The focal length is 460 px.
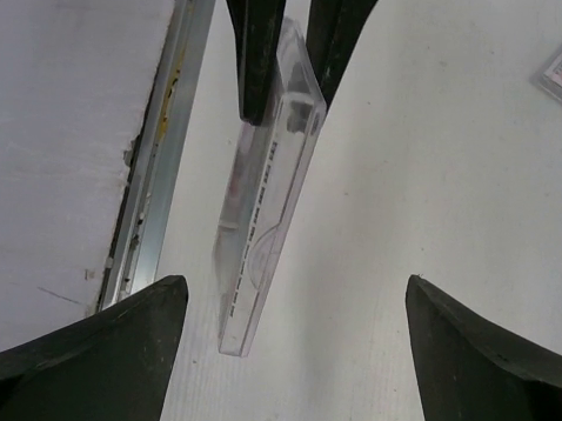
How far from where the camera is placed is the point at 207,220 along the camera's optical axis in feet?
1.185

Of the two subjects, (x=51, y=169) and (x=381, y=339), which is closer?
(x=381, y=339)

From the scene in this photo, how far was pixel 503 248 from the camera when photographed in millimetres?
340

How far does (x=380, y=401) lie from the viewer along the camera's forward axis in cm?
31.2

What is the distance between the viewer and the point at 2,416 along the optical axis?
0.065 meters

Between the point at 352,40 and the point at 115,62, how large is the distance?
0.327 meters

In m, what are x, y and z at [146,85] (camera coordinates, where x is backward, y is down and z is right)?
(-0.398, -0.104, -0.111)

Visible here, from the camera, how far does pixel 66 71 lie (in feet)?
1.337

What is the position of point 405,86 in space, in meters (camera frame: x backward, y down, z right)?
(-0.386, -0.104, 0.105)

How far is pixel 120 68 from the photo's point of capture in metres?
0.405

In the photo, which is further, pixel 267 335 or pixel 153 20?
pixel 153 20

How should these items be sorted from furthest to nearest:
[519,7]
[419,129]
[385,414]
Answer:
1. [519,7]
2. [419,129]
3. [385,414]

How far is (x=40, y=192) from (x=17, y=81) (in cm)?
10.4

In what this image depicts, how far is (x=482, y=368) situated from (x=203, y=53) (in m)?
0.379

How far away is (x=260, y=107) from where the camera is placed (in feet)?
0.480

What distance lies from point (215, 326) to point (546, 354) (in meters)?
0.277

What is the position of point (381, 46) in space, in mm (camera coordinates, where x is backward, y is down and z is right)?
(-399, -141, 87)

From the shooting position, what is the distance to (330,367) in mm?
322

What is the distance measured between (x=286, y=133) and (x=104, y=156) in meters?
0.292

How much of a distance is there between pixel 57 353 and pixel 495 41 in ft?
1.379

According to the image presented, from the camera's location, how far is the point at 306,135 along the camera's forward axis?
0.127m

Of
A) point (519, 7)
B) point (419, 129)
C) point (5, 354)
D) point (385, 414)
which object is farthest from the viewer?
point (519, 7)
